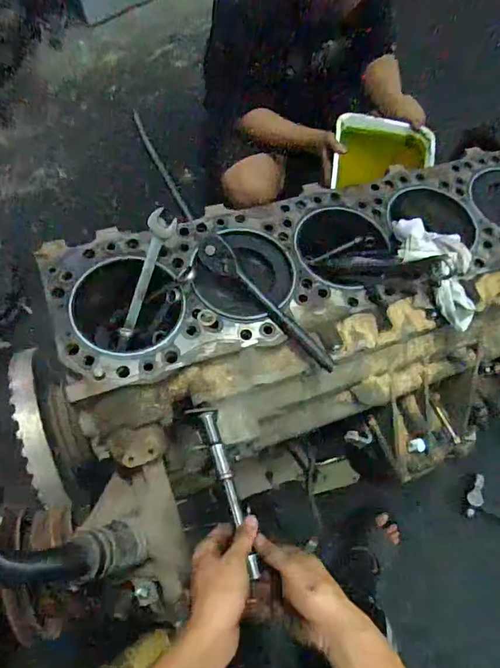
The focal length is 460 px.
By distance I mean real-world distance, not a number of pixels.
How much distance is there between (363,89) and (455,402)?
862mm

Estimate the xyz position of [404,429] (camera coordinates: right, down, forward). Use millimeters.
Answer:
(253, 156, 752)

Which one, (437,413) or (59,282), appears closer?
(59,282)

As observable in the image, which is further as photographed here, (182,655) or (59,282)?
(59,282)

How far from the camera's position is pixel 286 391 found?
2.043ft

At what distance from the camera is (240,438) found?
58.7 centimetres

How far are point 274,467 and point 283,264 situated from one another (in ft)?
1.30

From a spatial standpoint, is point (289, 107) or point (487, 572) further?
point (289, 107)

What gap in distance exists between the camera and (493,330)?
0.71m

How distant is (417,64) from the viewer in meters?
1.09

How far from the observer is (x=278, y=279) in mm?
637

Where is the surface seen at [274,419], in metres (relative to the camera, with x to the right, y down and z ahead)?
(0.034, 0.117, 0.632)

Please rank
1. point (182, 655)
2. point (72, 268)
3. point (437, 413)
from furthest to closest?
point (437, 413), point (72, 268), point (182, 655)

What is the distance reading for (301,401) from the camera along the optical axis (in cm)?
64.5

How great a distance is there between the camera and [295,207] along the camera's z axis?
2.276ft

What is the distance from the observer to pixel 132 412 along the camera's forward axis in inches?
21.49

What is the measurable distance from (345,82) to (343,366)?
0.88m

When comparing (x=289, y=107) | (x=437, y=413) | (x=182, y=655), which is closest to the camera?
(x=182, y=655)

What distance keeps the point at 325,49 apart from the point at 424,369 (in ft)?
2.89

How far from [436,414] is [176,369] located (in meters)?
0.45

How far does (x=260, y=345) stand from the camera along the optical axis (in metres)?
0.59

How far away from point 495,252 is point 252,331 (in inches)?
15.39

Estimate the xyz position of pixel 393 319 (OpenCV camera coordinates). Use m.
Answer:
(0.203, -0.021, 0.647)
